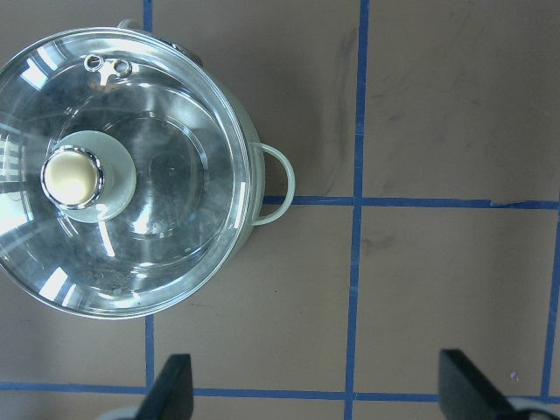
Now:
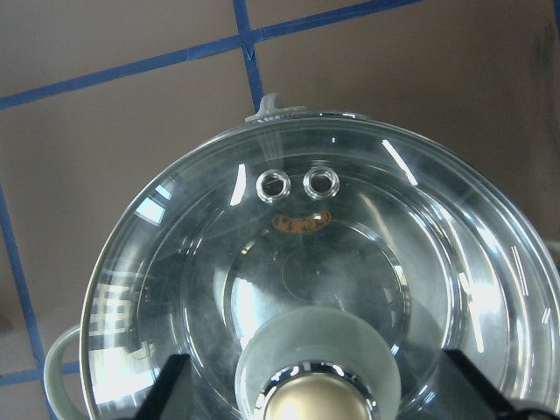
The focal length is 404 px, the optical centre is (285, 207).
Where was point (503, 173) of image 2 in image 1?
[302, 124]
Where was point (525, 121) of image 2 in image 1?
[324, 91]
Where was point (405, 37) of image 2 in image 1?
[257, 13]
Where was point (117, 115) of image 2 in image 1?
[43, 16]
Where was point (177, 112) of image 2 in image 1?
[87, 25]
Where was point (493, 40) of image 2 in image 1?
[315, 31]
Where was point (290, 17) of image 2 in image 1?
out of view
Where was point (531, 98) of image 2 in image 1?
[331, 77]
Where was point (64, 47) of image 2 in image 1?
out of view
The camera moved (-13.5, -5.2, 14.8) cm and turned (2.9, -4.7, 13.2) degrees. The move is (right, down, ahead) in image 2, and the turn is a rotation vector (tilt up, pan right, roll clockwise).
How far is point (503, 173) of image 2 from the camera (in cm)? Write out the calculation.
Match in image 1: (302, 124)
Lens distortion: small
With the camera's turn undone = (302, 124) rotated by (-2.9, 4.7, -13.2) degrees = (318, 139)
Parallax in x = 318 - 503 = -185 px
Pixels from centre = 318 - 285 = 33 px
Depth = (focal length * move right - pixels from centre * move ahead) / parallax = (404 * (-13.5) - 33 * 14.8) / (-185) = (-5454 - 488.4) / (-185) = -5942.4 / (-185) = 32.1 cm
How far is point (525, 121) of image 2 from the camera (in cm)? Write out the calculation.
Match in image 1: (324, 91)
Lens distortion: small
With the camera's turn undone = (324, 91) rotated by (-2.9, 4.7, -13.2) degrees = (332, 102)
Parallax in x = 332 - 525 = -193 px
Pixels from centre = 332 - 285 = 47 px
Depth = (focal length * move right - pixels from centre * move ahead) / parallax = (404 * (-13.5) - 47 * 14.8) / (-193) = (-5454 - 695.6) / (-193) = -6149.6 / (-193) = 31.9 cm
